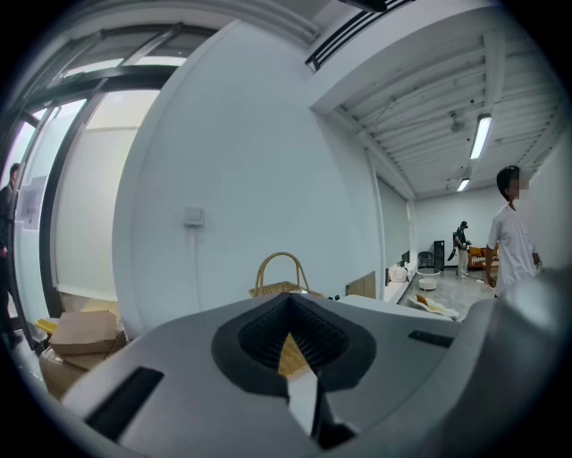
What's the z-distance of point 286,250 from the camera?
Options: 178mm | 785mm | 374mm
785mm
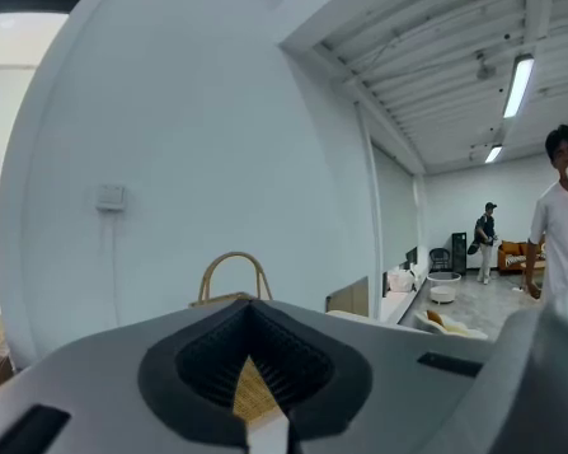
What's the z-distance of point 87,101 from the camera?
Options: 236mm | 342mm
342mm
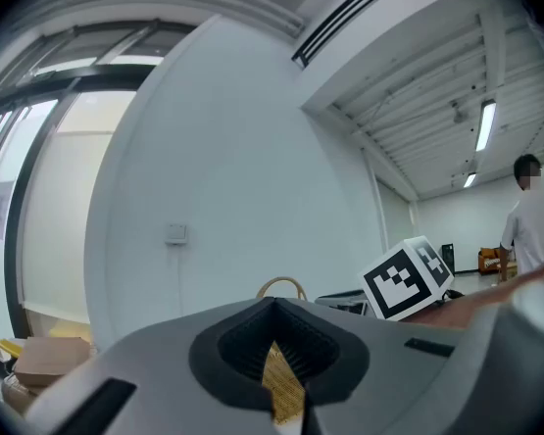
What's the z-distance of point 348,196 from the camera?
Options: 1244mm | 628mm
1244mm
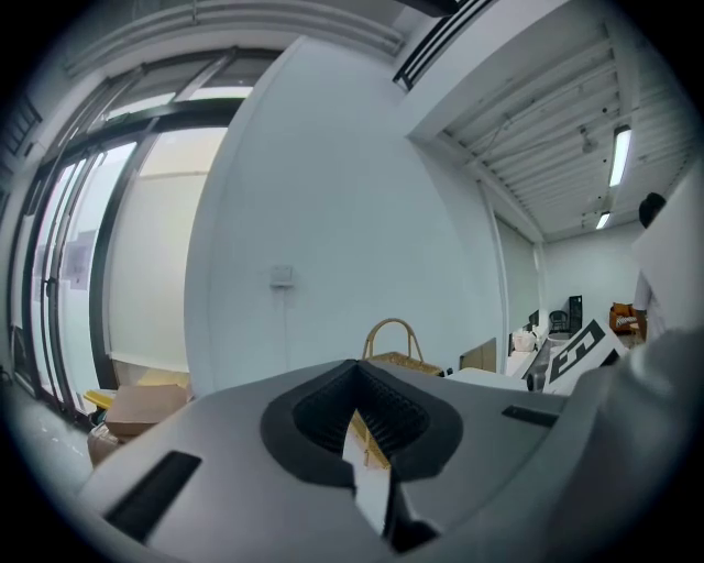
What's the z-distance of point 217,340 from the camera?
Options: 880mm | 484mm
484mm
